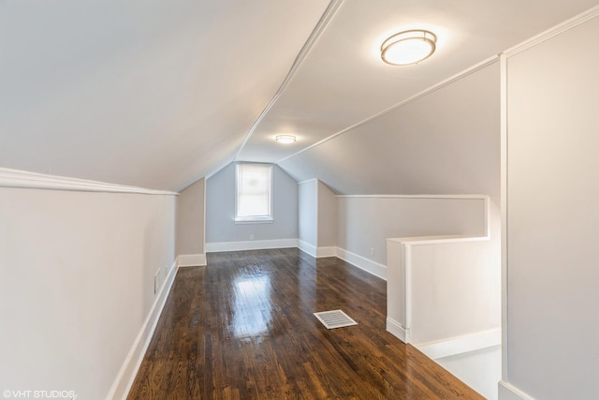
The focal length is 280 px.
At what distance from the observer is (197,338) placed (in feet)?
8.19

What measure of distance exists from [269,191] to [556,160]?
18.9ft

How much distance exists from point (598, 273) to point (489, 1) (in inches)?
52.4

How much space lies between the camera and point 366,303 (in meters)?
3.35

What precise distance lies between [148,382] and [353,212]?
407 cm

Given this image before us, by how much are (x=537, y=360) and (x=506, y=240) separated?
0.66 metres

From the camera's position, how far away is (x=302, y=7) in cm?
115

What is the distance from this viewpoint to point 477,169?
2.43 metres

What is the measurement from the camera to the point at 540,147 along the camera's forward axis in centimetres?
150

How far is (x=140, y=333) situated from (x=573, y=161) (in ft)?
9.87

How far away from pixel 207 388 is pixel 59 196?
1559 mm

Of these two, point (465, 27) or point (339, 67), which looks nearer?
point (465, 27)

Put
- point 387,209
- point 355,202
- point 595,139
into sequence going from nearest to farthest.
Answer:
1. point 595,139
2. point 387,209
3. point 355,202

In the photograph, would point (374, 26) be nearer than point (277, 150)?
Yes

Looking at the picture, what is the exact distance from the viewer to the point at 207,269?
4.86 meters

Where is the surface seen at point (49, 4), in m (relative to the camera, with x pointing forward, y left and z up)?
(0.39, 0.35, 0.28)

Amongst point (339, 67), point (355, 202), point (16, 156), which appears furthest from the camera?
point (355, 202)

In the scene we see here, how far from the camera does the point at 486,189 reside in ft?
8.63

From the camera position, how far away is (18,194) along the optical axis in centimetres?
78

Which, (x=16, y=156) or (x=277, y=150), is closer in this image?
(x=16, y=156)

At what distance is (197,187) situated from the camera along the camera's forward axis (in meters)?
5.16

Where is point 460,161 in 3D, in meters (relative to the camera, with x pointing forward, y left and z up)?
(2.49, -1.45, 0.35)

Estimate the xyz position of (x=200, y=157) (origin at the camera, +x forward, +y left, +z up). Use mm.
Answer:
(2914, 1044, 445)
